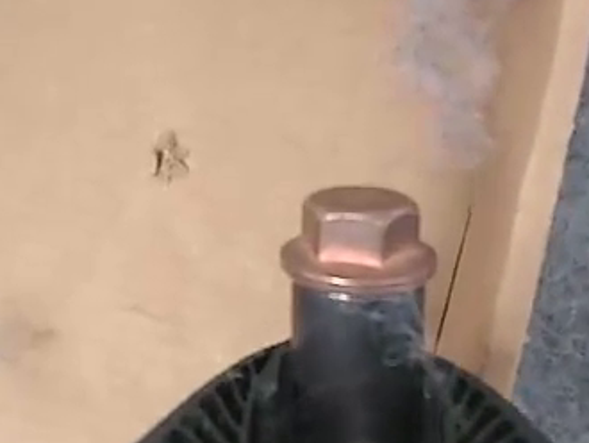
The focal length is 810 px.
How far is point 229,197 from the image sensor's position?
217mm

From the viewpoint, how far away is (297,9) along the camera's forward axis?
222 millimetres

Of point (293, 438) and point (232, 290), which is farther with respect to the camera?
point (232, 290)

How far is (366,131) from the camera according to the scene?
0.22 m

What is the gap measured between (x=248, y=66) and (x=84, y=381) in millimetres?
92

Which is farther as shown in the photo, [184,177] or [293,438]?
[184,177]

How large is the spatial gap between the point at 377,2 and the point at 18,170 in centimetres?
10.5

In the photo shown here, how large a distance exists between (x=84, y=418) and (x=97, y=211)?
5.3 centimetres

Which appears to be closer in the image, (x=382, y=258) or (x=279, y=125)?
(x=382, y=258)

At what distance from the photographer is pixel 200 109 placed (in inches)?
8.65

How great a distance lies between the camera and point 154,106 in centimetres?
22.0

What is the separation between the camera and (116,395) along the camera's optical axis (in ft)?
0.69

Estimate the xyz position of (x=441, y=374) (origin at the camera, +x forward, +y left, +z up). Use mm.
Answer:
(119, -22, -23)

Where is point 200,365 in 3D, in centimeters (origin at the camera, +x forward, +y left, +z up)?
(21.3, 2.4, -3.7)

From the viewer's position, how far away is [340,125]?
21.8 cm

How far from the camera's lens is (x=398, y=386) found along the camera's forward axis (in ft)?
0.38

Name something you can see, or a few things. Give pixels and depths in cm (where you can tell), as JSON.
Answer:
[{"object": "box", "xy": [13, 83], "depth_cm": 22.2}, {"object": "bolt", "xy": [357, 240]}, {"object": "sleeve", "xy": [350, 349], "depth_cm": 11.3}]

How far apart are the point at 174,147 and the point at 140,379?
61 millimetres
